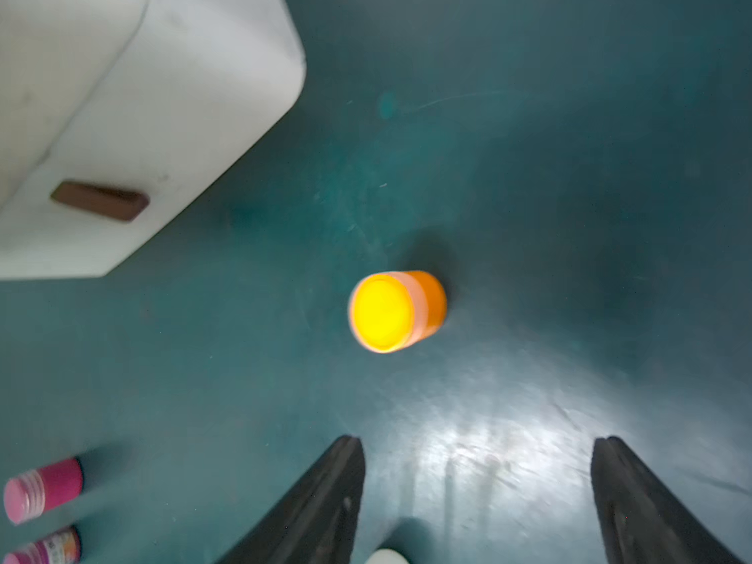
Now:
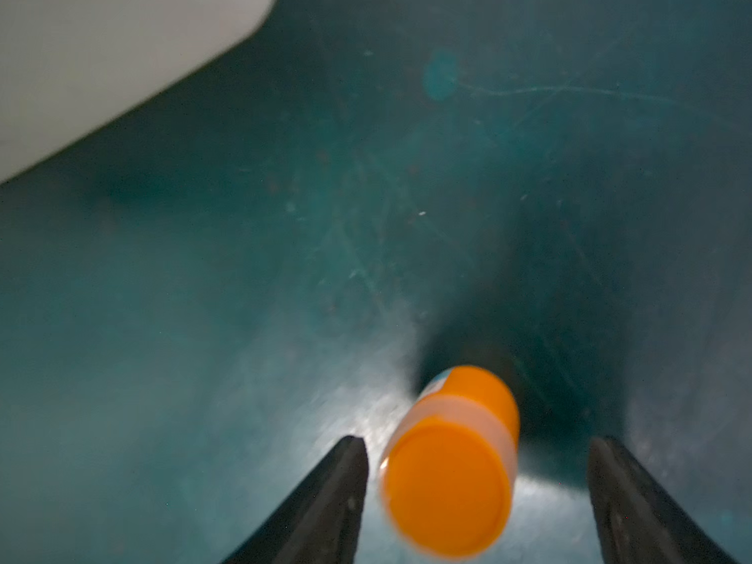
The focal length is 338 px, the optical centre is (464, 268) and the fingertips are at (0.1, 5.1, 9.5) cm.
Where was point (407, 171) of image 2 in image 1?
[374, 163]
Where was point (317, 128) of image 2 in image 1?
[326, 149]
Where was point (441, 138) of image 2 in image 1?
[389, 140]
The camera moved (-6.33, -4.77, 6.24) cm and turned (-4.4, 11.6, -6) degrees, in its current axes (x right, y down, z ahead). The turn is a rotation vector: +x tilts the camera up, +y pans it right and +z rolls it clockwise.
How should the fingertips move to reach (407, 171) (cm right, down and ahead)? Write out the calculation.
Same point in image 1: (374, 163)
Lens distortion: small
Without the rotation = (374, 163) rotated by (4.4, -11.6, 6) degrees = (306, 111)
Disparity in x = 306 − 407 = -101 px
Pixels from centre = 306 − 464 = -158 px
Depth = (focal length × move right − pixels from centre × move ahead) / disparity = (338 × (-6.33) − (-158) × 6.24) / (-101) = (-2139.54 − (-985.92)) / (-101) = -1153.62 / (-101) = 11.4 cm
Right of the camera ≈ -1.9 cm
Down from the camera ≈ -3.0 cm
Offset = (right, down, depth) − fingertips = (-1.9, -3.0, 11.4) − (0.1, 5.1, 9.5) = (-2.0, -8.1, 1.9) cm
Between the fingers? no
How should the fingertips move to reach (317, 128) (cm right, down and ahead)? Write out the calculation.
Same point in image 1: (326, 149)
Lens distortion: small
Without the rotation = (326, 149) rotated by (4.4, -11.6, 6) degrees = (248, 84)
Disparity in x = 248 − 317 = -69 px
Pixels from centre = 248 − 464 = -216 px
Depth = (focal length × move right − pixels from centre × move ahead) / disparity = (338 × (-6.33) − (-216) × 6.24) / (-69) = (-2139.54 − (-1347.84)) / (-69) = -791.7 / (-69) = 11.5 cm
Right of the camera ≈ -5.0 cm
Down from the camera ≈ -4.4 cm
Offset = (right, down, depth) − fingertips = (-5.0, -4.4, 11.5) − (0.1, 5.1, 9.5) = (-5.1, -9.5, 2.0) cm
Between the fingers? no
